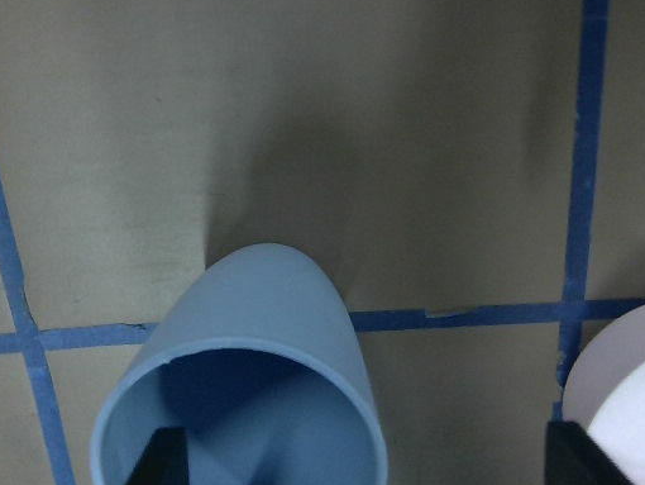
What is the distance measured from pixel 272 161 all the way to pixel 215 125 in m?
0.03

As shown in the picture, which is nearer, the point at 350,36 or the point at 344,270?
the point at 350,36

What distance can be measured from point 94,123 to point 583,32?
0.622ft

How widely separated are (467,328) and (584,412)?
0.183 feet

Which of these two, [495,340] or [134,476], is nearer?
[134,476]

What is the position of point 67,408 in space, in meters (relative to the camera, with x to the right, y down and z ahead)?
(-0.119, 0.077, 0.274)

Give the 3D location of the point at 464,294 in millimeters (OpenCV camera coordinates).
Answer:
(61, 22, 254)

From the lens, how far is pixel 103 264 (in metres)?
0.25

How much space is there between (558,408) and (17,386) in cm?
25.0

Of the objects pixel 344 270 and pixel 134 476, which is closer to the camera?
pixel 134 476

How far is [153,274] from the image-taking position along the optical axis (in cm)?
25.0

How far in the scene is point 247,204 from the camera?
0.24 meters

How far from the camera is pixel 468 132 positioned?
9.05 inches

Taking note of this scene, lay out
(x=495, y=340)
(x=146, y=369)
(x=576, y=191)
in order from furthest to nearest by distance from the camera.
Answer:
(x=495, y=340), (x=576, y=191), (x=146, y=369)

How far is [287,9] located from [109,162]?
92 mm

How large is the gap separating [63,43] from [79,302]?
107 mm

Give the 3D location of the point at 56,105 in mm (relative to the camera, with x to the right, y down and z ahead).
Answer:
(-103, -53, 225)

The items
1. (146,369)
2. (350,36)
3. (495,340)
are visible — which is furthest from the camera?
(495,340)

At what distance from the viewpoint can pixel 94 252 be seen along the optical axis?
0.25 meters

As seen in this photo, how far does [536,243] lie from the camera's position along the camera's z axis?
246mm

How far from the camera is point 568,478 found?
0.13m

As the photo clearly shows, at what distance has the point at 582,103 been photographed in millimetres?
226

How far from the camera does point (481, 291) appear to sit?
25.4 cm
